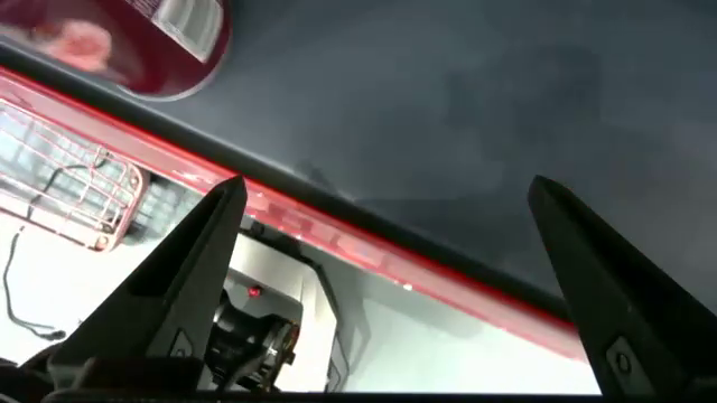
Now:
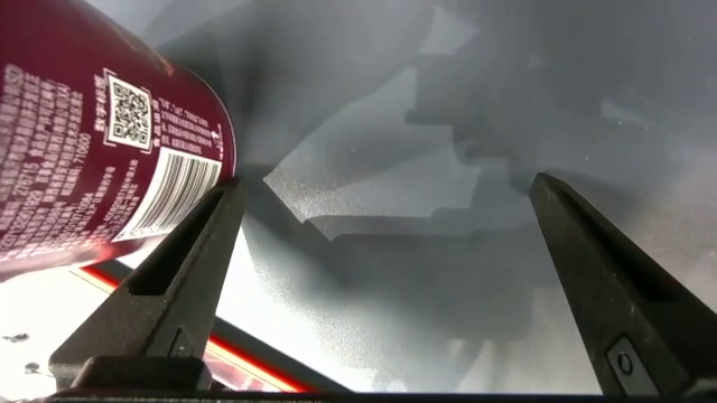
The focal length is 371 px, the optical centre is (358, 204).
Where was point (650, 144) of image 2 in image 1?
out of view
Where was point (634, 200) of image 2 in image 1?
[529, 18]
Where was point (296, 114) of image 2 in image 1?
out of view
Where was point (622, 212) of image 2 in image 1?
[520, 27]
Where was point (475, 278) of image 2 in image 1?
[407, 90]
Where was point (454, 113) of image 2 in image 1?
out of view
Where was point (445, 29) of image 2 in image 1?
out of view
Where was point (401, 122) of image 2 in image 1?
out of view
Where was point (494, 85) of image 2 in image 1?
out of view
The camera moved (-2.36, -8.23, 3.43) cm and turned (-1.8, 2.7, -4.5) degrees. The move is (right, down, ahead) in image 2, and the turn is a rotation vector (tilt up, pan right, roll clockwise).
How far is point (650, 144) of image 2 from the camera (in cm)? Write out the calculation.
In image 1: out of view, so can't triangulate
Depth by eye ≈ 13.3 cm
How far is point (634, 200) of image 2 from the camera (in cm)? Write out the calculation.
In image 1: (529, 18)
Lens distortion: small
With the camera's turn undone = (529, 18) rotated by (1.8, -2.7, 4.5) degrees = (525, 21)
Parallax in y = 21 - 200 = -179 px
Pixels from centre = 21 - 204 = -183 px
Depth = (focal length · move down - pixels from centre · move ahead) / parallax = (371 · (-8.23) - (-183) · 3.43) / (-179) = (-3053.33 - (-627.69)) / (-179) = -2425.64 / (-179) = 13.6 cm
